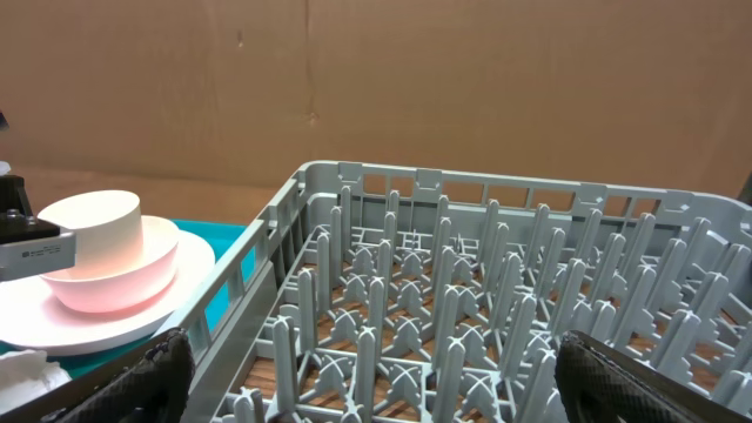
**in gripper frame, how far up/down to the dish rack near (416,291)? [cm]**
14.9 centimeters down

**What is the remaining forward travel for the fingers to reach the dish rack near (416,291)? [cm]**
~22.4 centimeters

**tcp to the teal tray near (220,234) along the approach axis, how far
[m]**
~0.351 meters

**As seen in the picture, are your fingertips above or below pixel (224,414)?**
above

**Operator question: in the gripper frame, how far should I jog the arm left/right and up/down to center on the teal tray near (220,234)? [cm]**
19.5 centimeters to the left, 15.7 centimeters down

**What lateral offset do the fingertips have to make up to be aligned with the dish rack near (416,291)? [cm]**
4.0 centimeters to the right

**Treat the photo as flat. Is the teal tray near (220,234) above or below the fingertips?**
above

